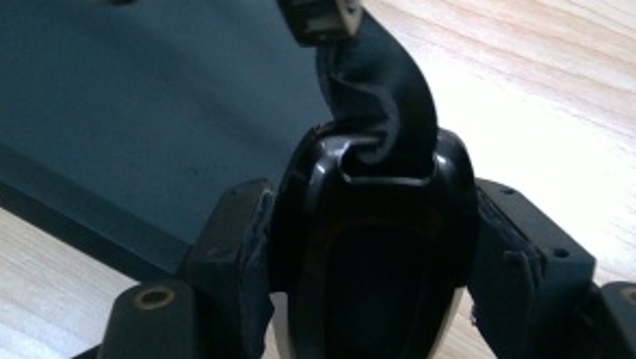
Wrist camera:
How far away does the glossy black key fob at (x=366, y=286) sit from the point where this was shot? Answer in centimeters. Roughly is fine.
9 centimeters or so.
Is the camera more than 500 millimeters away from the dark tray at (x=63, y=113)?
No
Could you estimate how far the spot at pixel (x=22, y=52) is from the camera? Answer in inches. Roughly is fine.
The spot at pixel (x=22, y=52) sits about 9 inches away.
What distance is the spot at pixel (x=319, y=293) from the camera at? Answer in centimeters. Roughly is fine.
Around 9 centimeters.
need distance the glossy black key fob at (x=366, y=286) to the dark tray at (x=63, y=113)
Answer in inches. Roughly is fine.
roughly 8 inches
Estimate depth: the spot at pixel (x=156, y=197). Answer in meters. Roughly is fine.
I'd estimate 0.23 meters.
